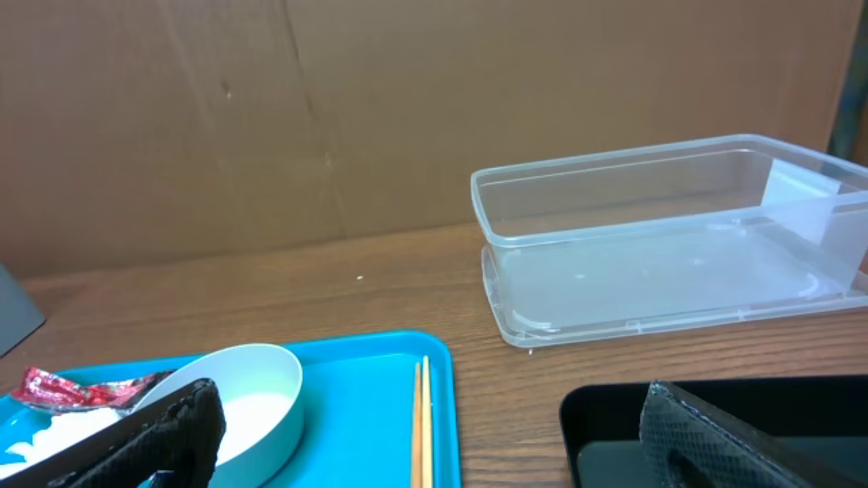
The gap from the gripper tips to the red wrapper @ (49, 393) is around 43 cm.
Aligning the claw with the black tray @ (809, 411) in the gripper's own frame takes 22 cm right and 12 cm down.
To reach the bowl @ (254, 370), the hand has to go left.
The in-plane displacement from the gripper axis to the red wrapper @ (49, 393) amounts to 32 cm left and 20 cm down.
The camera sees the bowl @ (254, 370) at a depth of 36 cm.
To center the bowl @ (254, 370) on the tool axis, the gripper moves 14 cm left and 17 cm down.
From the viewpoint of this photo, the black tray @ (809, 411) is 26 cm away.
